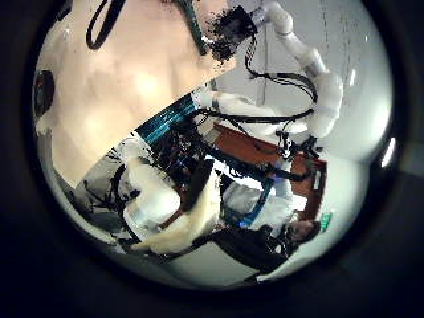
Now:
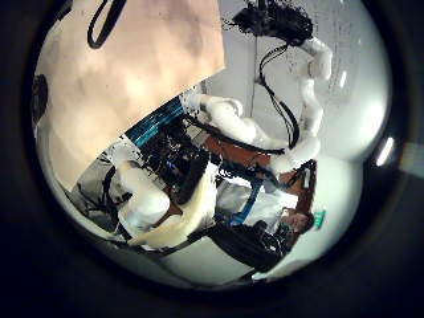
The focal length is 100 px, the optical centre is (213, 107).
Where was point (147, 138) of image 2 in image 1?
[158, 135]
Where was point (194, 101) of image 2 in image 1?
[206, 98]
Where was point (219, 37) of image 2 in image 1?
hidden
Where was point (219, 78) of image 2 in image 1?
[229, 77]
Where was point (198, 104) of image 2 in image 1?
[210, 101]
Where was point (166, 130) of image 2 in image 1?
[177, 128]
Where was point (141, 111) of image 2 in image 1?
[151, 110]
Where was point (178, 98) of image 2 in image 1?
[189, 96]
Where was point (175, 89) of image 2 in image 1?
[185, 88]
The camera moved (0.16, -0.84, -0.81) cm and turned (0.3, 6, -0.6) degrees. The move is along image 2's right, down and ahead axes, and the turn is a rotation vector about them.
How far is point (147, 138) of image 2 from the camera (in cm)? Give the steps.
Same point in image 1: (158, 135)
Lens distortion: too large to triangulate
Depth by eye ≈ 43.2 cm
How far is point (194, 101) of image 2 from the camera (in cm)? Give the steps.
Same point in image 1: (206, 98)
Lens distortion: small
Without the rotation = (206, 98) rotated by (-0.3, -6, 0.6) degrees = (195, 98)
Parallax in y = 98 - 101 = -3 px, too small to triangulate
Depth by eye ≈ 53.2 cm
